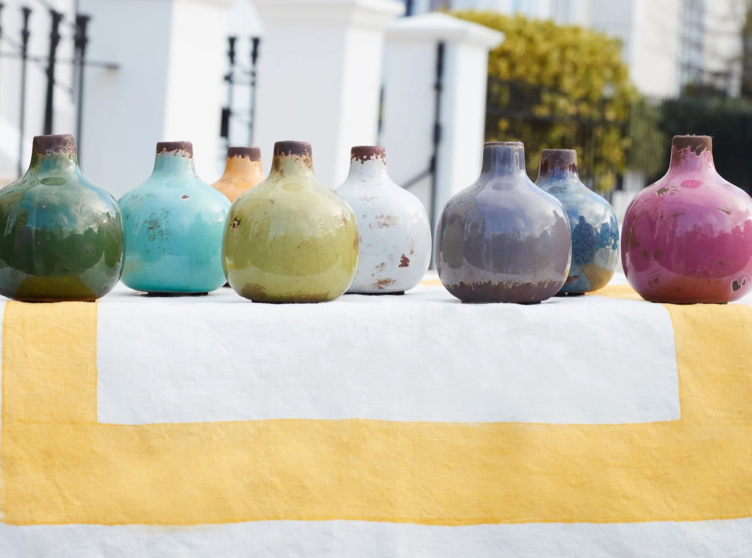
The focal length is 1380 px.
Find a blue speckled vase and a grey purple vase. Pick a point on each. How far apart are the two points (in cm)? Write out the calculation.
Blue speckled vase: pixel (174, 229), depth ≈ 94.3 cm
Grey purple vase: pixel (503, 235), depth ≈ 89.3 cm
Difference across the image ≈ 22.1 cm
Depth difference = 94.3 - 89.3 = 5.0 cm
Straight-line distance = sqrt(difference across the image^2 + depth difference^2) = sqrt(22.1^2 + 5.0^2) = 22.7 cm
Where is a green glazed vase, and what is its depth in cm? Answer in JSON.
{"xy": [290, 235], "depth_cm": 87.5}
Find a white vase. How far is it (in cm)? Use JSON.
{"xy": [384, 227], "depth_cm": 96.9}
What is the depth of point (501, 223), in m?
0.893
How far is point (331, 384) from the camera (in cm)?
84.6
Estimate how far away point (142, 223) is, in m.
0.943
